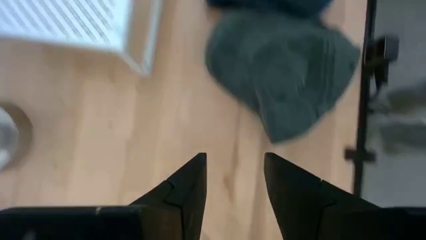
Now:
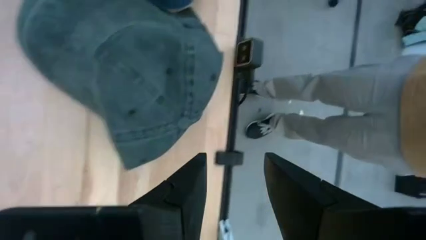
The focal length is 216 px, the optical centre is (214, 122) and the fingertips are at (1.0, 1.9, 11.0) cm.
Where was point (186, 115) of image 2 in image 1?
[325, 99]
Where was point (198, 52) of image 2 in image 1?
[337, 45]
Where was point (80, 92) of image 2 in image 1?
[239, 88]
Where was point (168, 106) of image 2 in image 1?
[309, 91]
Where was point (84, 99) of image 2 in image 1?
[241, 94]
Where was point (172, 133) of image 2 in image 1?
[311, 113]
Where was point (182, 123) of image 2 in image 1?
[320, 106]
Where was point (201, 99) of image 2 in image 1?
[338, 86]
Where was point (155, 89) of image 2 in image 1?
[299, 77]
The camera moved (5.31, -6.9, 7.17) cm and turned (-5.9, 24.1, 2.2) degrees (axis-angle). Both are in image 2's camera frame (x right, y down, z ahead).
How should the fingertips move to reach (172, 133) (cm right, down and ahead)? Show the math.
In image 1: (311, 113)
Lens distortion: small
Corrected for the turn = (311, 113) rotated by (5.9, -24.1, -2.2) degrees = (214, 90)
Shift in y = 90 - 133 = -43 px
Pixels from centre = 90 - 122 = -32 px
Depth = (focal length · move down - pixels from centre · move ahead) / shift = (216 · (-6.9) - (-32) · 7.17) / (-43) = (-1490.4 - (-229.44)) / (-43) = -1260.96 / (-43) = 29.3 cm
Right of the camera = (x - centre x) · depth / focal length = (172 - 214) · 29.3 / 216 = -5.7 cm
Down from the camera = (y - centre y) · depth / focal length = (133 - 122) · 29.3 / 216 = 1.5 cm
From the fingertips = (right, down, depth) - fingertips = (-5.7, 1.5, 29.3) - (1.0, 1.9, 11.0) = (-6.7, -0.4, 18.3) cm
Between the fingers? no
